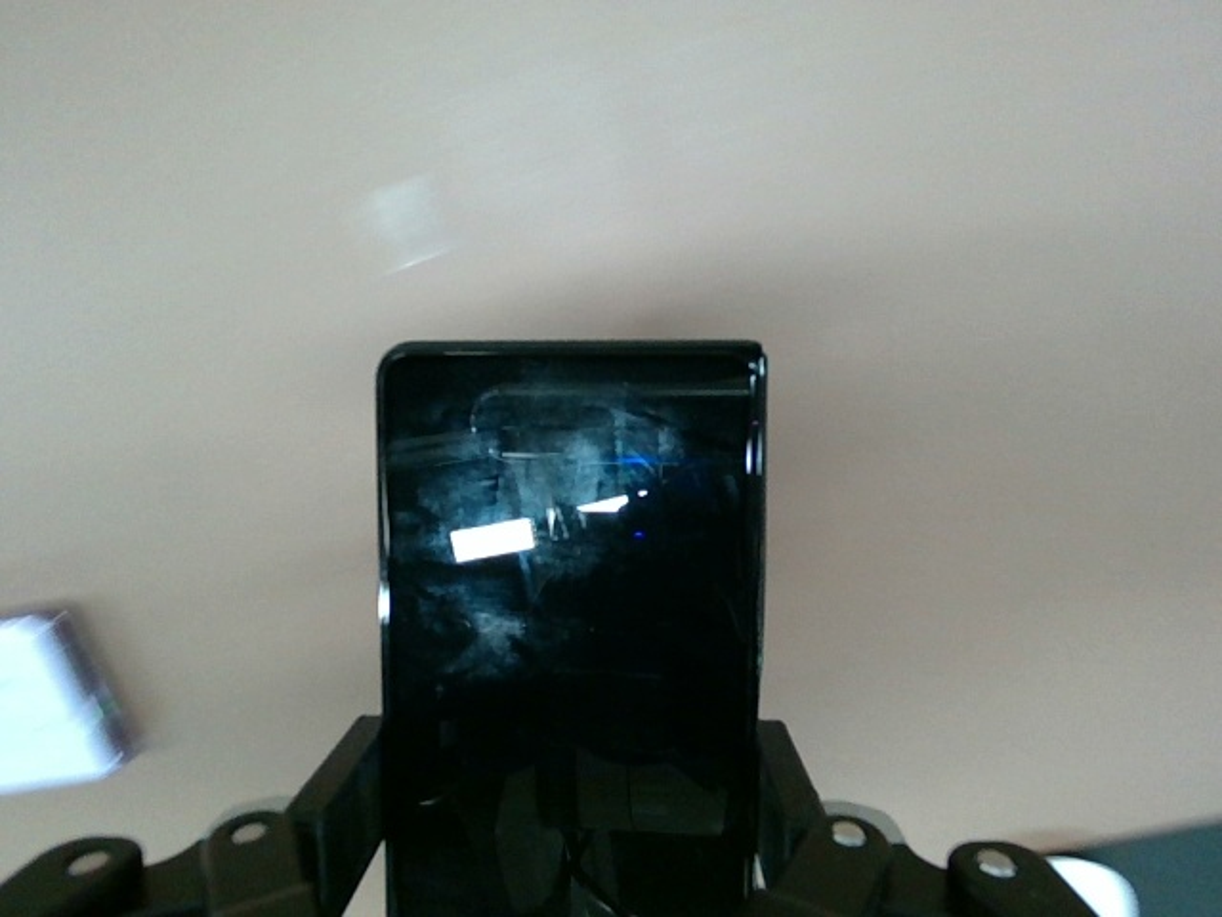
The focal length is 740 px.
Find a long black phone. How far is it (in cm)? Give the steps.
Pixel: (568, 610)
Opposite edges: (380, 629), (760, 629)
Size in the image = 760 - 380 = 380 px
True size: about 7.0 cm
Distance from the camera = focal length * true size / size in the image = 740 * 7.0 / 380 = 13.6 cm
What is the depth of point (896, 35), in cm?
26.4
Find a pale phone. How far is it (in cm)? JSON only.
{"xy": [56, 700], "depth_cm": 33.9}
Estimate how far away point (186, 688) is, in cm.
35.2
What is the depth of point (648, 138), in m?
0.275
